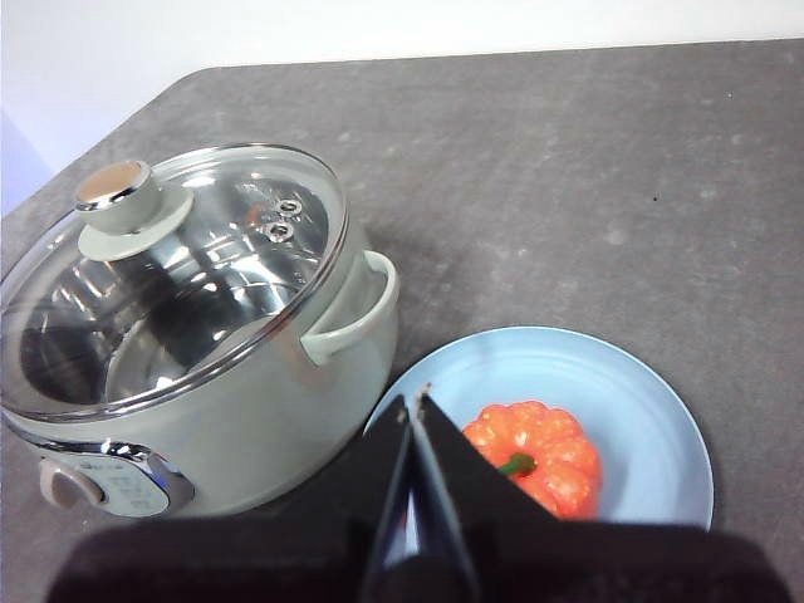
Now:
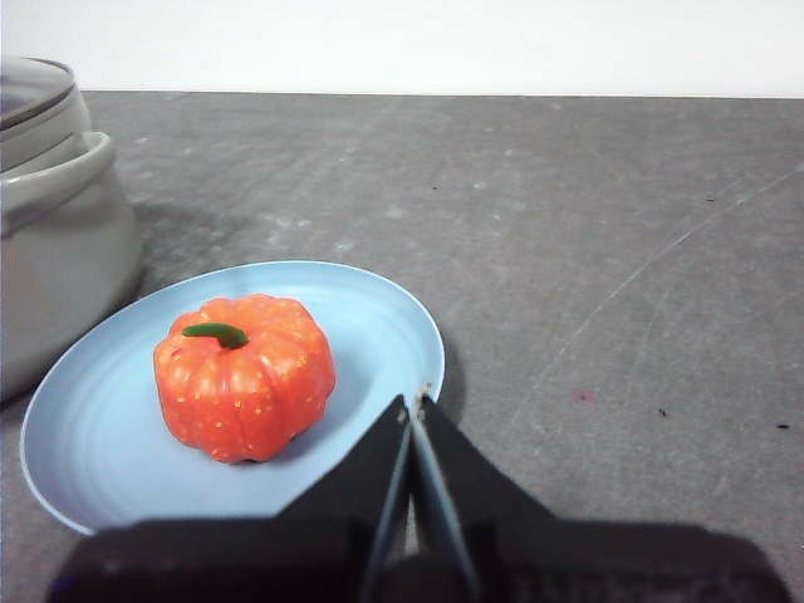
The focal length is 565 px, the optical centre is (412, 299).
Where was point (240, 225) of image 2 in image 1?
[462, 255]
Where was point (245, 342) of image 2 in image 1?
[534, 467]
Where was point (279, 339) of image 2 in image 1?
[563, 466]
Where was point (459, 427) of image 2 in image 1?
[723, 529]
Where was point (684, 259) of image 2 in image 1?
out of view
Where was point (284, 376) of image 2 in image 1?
[573, 504]
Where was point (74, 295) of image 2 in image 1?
[366, 383]
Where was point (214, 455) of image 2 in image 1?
hidden
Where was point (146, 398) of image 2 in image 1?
hidden
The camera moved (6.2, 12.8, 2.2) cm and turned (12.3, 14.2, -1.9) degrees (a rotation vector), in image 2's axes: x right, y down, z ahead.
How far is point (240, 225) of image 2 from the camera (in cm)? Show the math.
Match in image 1: (462, 255)
Lens distortion: small
Corrected for the turn = (462, 255) rotated by (-12.3, -14.2, 1.9) degrees = (320, 377)
Disparity in y = 377 - 225 = 152 px
Pixels from centre = 377 - 299 = 78 px
Depth = (focal length * move down - pixels from centre * move ahead) / disparity = (565 * 12.8 - 78 * 2.2) / 152 = (7232 - 171.6) / 152 = 7060.4 / 152 = 46.4 cm
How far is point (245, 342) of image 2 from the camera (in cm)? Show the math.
Match in image 1: (534, 467)
Lens distortion: small
Corrected for the turn = (534, 467) rotated by (-12.3, -14.2, 1.9) degrees = (388, 607)
Disparity in y = 607 - 342 = 265 px
Pixels from centre = 607 - 299 = 308 px
Depth = (focal length * move down - pixels from centre * move ahead) / disparity = (565 * 12.8 - 308 * 2.2) / 265 = (7232 - 677.6) / 265 = 6554.4 / 265 = 24.7 cm
